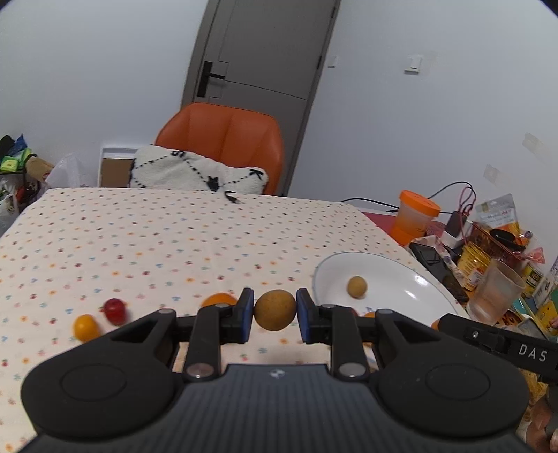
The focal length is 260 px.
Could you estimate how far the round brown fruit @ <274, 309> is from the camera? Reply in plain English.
Measured from the camera, the round brown fruit @ <274, 309> is 130 millimeters away.

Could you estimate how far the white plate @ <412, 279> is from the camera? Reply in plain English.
Measured from the camera, the white plate @ <412, 279> is 342 millimeters away.

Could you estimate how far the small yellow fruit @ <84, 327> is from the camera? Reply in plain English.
Measured from the camera, the small yellow fruit @ <84, 327> is 165 millimeters away.

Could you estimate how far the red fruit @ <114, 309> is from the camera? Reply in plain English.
Measured from the camera, the red fruit @ <114, 309> is 194 millimeters away.

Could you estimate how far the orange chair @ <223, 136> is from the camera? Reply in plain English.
Measured from the camera, the orange chair @ <223, 136> is 925 millimeters away.

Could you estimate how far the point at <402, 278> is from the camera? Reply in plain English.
Measured from the camera, the point at <402, 278> is 346 millimeters away.

